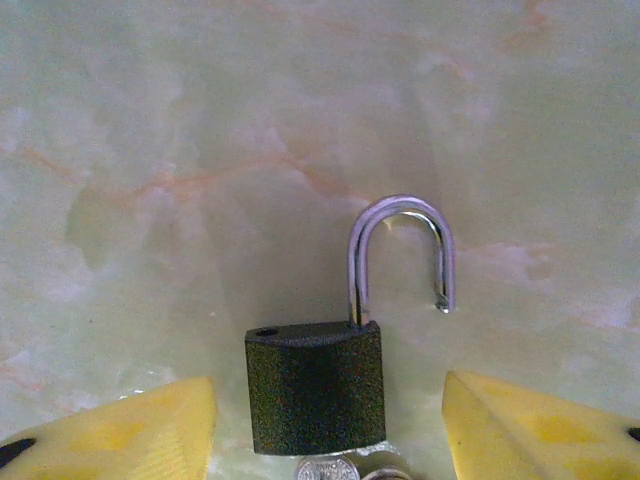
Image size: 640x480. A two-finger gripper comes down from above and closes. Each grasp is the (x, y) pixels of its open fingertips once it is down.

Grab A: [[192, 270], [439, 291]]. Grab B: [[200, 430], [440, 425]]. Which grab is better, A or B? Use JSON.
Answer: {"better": "B", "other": "misses"}

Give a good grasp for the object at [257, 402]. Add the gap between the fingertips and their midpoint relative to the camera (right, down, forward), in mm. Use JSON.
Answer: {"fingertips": [[206, 384], [425, 373]], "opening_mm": 55, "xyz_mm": [-2, 35, 98]}

